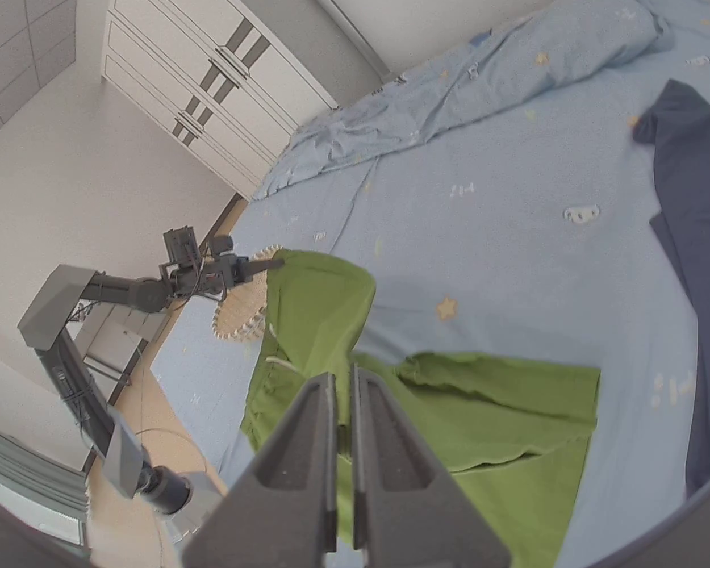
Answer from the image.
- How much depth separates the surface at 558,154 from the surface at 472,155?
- 5.6 inches
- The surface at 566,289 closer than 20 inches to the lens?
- Yes
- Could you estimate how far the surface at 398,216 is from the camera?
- 24.1 inches
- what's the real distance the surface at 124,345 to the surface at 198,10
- 134.1 inches
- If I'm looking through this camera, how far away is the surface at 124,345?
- 112.2 inches
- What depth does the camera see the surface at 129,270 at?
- 111.0 inches
